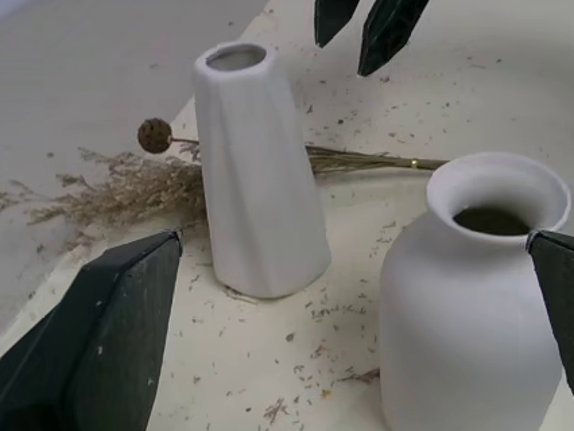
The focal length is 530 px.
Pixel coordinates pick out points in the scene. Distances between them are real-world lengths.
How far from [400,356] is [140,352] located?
0.459 ft

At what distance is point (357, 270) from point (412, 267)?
14.4 centimetres

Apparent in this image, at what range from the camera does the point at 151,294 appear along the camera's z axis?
0.089m

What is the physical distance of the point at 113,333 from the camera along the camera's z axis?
0.236 feet

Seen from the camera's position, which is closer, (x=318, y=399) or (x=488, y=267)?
(x=488, y=267)

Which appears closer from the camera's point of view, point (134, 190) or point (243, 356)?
point (243, 356)

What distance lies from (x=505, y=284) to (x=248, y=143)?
0.136 meters

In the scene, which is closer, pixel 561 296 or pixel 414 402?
pixel 561 296

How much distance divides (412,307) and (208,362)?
14.9 cm

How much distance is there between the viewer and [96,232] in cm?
38.4

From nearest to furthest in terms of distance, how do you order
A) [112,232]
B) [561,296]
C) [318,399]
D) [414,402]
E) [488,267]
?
[561,296], [488,267], [414,402], [318,399], [112,232]

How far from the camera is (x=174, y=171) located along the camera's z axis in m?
0.372

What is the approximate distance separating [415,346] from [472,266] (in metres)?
0.039

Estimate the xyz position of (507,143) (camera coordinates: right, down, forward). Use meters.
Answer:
(0.171, -0.056, 0.406)

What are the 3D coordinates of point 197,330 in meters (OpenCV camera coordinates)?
(-0.052, 0.067, 0.312)

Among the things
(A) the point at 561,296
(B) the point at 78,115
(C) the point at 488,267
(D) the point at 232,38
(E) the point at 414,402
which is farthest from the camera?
(D) the point at 232,38

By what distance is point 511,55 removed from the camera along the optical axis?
0.509 meters

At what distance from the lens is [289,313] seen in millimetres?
312

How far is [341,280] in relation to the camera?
0.325m

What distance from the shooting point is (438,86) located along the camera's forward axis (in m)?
0.482

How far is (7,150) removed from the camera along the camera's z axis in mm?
487

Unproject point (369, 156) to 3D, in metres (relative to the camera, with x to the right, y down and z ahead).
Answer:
(0.060, -0.042, 0.380)

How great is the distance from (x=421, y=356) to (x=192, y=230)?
0.220 m
